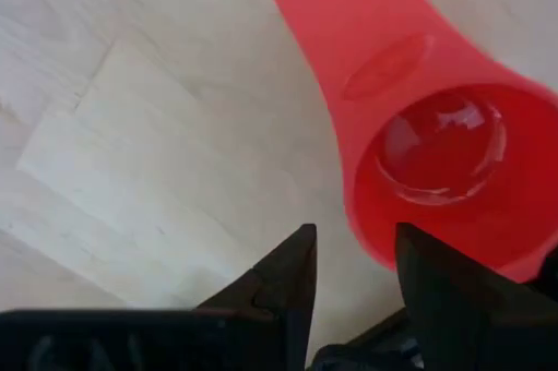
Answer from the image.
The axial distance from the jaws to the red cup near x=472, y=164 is 4 cm.
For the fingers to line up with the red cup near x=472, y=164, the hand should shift 5 cm right.
